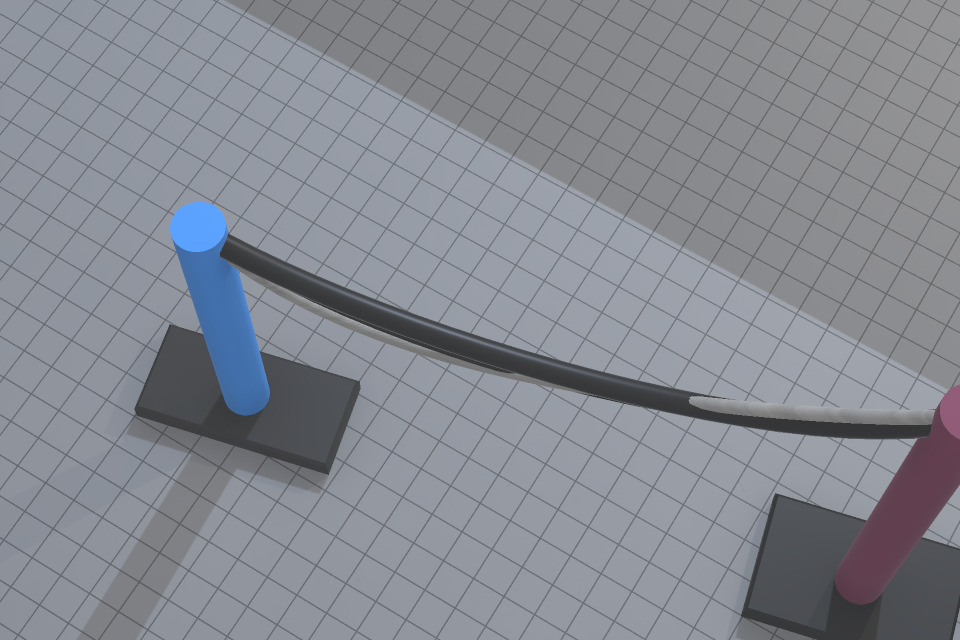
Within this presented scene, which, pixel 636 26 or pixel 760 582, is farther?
pixel 636 26

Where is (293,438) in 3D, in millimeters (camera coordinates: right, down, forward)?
(-106, 67, 1099)

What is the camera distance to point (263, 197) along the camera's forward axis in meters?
1.176

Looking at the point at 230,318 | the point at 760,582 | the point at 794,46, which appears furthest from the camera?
the point at 794,46

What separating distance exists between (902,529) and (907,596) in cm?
13.8

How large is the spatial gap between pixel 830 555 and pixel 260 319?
0.356 m

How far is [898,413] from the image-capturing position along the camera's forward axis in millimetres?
852

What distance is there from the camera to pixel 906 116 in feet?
3.938

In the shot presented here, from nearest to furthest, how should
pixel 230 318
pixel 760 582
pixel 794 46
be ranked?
pixel 230 318, pixel 760 582, pixel 794 46

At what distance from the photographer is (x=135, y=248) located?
1.162 m

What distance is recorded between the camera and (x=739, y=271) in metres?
1.158

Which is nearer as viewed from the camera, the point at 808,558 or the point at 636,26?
the point at 808,558

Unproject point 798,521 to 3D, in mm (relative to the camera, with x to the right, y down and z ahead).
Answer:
(177, 112, 1080)

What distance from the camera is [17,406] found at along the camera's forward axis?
3.680ft

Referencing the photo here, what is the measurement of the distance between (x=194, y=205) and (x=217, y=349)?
12.3 centimetres

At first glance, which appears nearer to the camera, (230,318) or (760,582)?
(230,318)

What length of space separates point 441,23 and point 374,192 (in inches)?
4.97

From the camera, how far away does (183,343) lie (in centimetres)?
112.2

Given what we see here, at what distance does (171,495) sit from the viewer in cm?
110.1

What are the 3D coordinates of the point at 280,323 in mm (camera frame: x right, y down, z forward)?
(-118, 2, 1143)

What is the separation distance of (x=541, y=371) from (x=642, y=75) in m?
0.341

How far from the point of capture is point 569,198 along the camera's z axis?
1177mm

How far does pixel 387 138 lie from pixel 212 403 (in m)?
0.205
